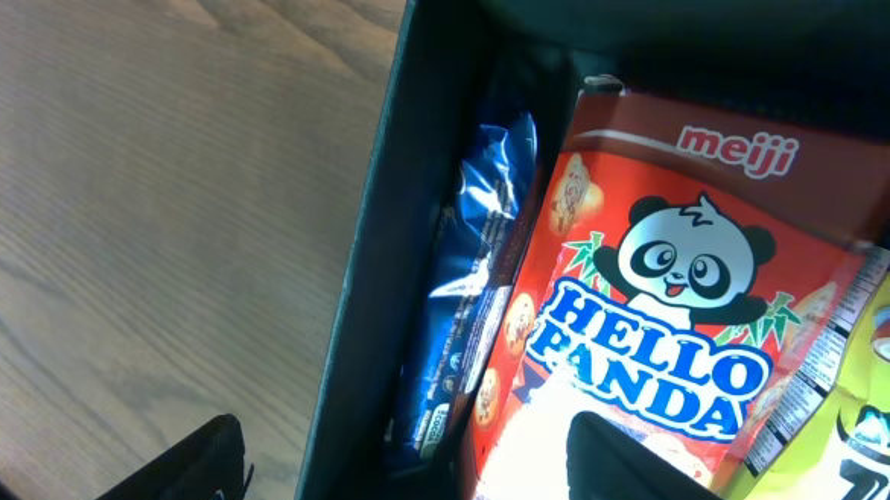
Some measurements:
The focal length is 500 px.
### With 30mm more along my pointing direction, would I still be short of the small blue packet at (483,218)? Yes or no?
Yes

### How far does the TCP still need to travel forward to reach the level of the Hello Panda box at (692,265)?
~39mm

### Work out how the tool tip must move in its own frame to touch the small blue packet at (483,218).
Right 26mm / up 21mm / forward 79mm

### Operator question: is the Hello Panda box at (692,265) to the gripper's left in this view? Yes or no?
No

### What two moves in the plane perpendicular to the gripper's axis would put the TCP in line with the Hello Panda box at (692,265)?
Right 72mm / up 22mm

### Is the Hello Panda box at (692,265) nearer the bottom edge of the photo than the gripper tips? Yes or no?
No

